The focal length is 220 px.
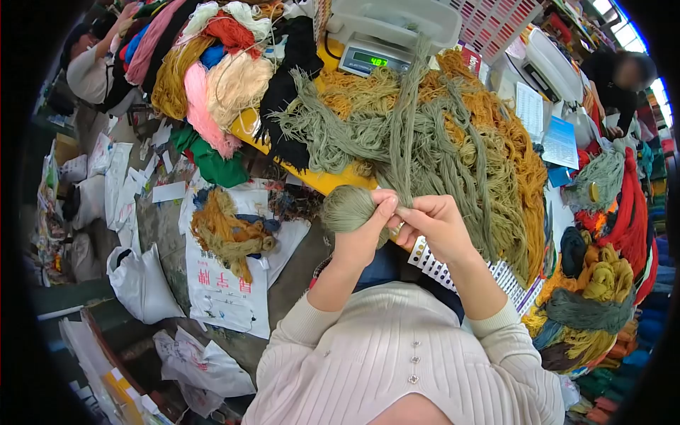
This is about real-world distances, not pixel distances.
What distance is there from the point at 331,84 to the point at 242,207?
811mm

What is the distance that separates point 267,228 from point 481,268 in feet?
3.07

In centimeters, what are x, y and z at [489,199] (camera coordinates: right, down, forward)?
(26.6, -1.6, 36.4)

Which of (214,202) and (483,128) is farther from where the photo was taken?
(214,202)

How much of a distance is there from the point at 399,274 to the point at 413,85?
0.45 meters

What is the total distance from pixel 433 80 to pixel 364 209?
0.35m

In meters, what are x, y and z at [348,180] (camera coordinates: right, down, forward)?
(-0.007, -0.054, 0.442)

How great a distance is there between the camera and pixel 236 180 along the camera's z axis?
705mm

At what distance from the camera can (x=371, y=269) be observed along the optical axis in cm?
46.0

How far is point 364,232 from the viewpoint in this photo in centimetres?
24.3

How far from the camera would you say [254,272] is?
0.99 m

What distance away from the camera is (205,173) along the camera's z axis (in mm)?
655

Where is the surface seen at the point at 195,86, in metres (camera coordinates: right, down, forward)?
(-0.335, -0.261, 0.321)

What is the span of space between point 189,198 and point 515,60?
1.66 m

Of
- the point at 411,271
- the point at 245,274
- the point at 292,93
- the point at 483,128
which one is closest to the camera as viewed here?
the point at 483,128

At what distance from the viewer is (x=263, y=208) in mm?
1005

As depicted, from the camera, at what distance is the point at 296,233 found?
1005 millimetres

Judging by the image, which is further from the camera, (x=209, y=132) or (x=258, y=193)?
(x=258, y=193)

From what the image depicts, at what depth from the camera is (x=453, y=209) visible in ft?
0.75

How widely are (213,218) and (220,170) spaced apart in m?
0.42

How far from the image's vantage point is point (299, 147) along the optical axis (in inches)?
16.52

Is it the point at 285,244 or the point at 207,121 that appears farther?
the point at 285,244

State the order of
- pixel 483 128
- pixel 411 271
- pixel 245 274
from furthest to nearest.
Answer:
pixel 245 274, pixel 411 271, pixel 483 128
